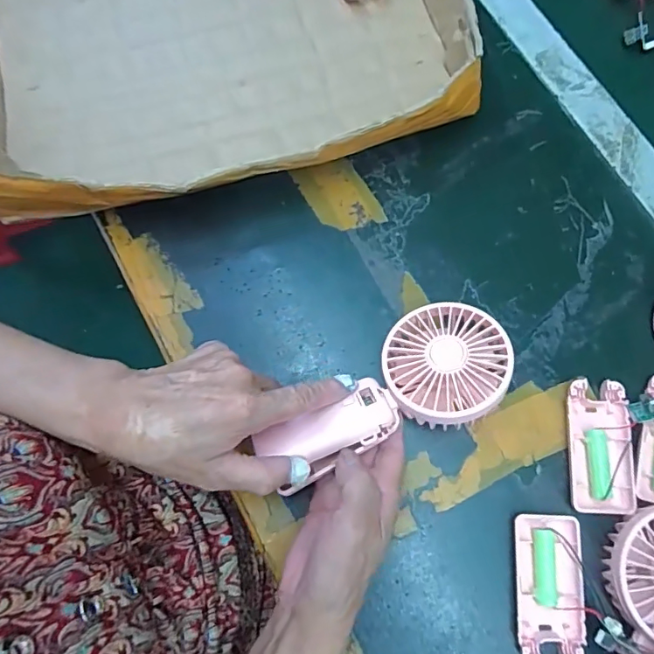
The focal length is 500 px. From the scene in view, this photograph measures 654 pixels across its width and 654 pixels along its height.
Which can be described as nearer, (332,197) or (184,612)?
(184,612)

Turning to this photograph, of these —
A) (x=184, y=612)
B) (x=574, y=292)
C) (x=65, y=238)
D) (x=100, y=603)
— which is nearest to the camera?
(x=100, y=603)

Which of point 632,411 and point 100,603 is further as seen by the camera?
point 632,411

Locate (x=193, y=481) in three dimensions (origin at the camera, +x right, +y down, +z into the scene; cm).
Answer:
(-7.4, 9.0, 29.2)

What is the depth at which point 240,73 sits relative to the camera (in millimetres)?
470

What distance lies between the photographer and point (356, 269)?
410mm

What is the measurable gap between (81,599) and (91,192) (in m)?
0.268

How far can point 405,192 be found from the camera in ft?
1.398

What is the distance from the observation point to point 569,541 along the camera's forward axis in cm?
31.8

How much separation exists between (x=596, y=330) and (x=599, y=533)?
0.503 feet

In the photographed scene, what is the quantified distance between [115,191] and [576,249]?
357 millimetres

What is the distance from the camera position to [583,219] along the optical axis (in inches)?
15.99

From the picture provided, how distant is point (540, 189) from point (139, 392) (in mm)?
350

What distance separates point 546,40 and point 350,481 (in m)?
0.435

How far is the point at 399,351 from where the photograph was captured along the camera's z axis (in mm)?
338

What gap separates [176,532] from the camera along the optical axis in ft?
1.173

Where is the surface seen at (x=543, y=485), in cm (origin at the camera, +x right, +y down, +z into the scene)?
(15.9, 11.6, 34.3)

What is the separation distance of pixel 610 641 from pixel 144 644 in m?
0.279

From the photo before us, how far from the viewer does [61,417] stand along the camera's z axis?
288mm

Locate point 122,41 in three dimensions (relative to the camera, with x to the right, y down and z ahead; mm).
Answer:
(-184, -261, 504)

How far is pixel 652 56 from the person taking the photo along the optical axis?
44.5cm

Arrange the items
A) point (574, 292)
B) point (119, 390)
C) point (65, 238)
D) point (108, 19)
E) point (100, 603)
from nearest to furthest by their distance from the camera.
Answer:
point (100, 603)
point (119, 390)
point (574, 292)
point (108, 19)
point (65, 238)

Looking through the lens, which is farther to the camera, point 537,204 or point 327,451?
point 537,204
